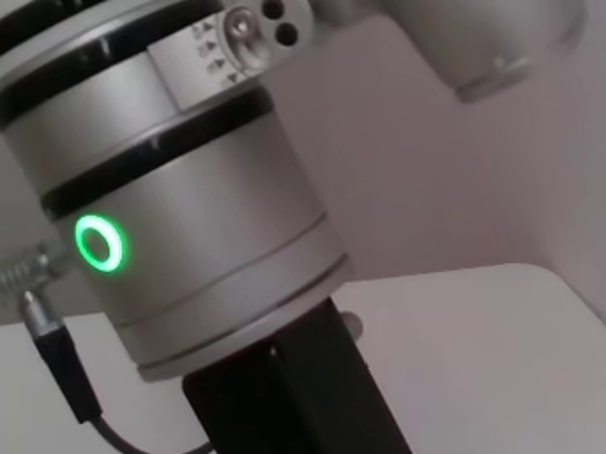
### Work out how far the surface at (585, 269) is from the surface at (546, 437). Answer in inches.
6 inches

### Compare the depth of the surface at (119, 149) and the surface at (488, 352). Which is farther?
The surface at (488, 352)

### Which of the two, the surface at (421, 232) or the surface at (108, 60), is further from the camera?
The surface at (421, 232)

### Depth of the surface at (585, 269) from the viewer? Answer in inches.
28 inches

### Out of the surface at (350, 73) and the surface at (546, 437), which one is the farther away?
The surface at (350, 73)

